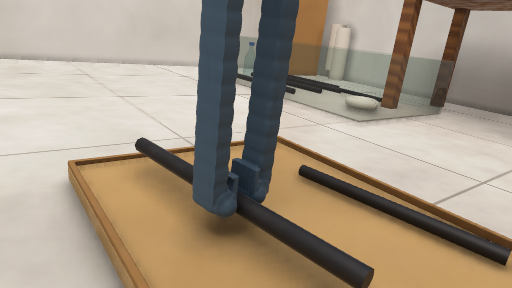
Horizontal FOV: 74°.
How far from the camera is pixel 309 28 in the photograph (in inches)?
90.04

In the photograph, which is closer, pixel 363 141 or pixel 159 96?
pixel 363 141

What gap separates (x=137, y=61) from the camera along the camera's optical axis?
195.2cm

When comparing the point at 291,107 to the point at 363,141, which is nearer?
the point at 363,141

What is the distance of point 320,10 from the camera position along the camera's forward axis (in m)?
2.30

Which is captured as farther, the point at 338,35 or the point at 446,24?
the point at 338,35

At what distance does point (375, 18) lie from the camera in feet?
6.99

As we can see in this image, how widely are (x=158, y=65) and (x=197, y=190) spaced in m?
1.82

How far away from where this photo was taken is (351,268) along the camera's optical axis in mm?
275

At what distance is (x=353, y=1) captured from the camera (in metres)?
2.24

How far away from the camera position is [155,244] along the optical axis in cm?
34.3

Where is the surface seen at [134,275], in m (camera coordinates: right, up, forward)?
(-0.102, -0.110, 0.287)

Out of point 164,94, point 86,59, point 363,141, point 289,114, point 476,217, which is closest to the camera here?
point 476,217

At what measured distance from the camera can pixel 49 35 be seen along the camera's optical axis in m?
1.66

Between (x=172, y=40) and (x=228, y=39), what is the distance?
189.4cm

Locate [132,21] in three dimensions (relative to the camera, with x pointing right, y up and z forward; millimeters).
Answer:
(-675, 669, 1871)

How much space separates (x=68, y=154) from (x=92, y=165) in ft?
0.42

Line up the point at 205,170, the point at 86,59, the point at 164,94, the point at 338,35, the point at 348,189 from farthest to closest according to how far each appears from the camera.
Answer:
the point at 338,35
the point at 86,59
the point at 164,94
the point at 348,189
the point at 205,170

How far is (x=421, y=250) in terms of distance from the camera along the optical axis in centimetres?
38.6

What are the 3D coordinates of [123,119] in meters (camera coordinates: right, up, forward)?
(-0.328, 0.061, 0.848)

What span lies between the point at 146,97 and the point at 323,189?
79.4 cm

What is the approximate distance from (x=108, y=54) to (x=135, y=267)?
1800mm

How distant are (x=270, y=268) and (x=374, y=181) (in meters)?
0.28
